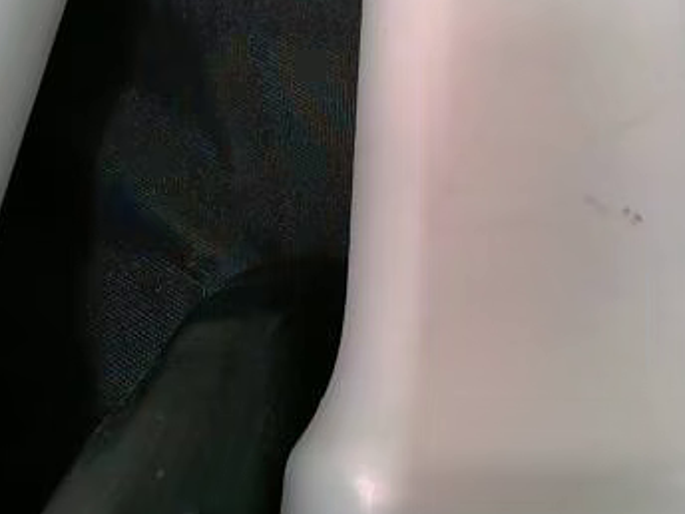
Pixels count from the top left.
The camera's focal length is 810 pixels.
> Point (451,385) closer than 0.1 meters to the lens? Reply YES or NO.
YES
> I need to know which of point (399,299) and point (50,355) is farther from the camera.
point (50,355)
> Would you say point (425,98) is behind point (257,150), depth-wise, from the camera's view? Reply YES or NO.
NO
